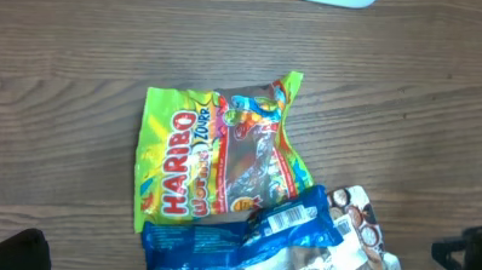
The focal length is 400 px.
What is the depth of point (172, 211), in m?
0.376
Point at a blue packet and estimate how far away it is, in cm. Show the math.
Pixel: (194, 252)
Edge pixels: (145, 257), (330, 217)
Size in pixels = sqrt((330 - 145)**2 + (257 - 217)**2) = 189 px
Actual size ~ 17.8 cm
Depth = focal length * actual size / size in pixels = 400 * 17.8 / 189 = 37.7 cm
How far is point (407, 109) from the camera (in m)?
0.453
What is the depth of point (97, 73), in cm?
39.8
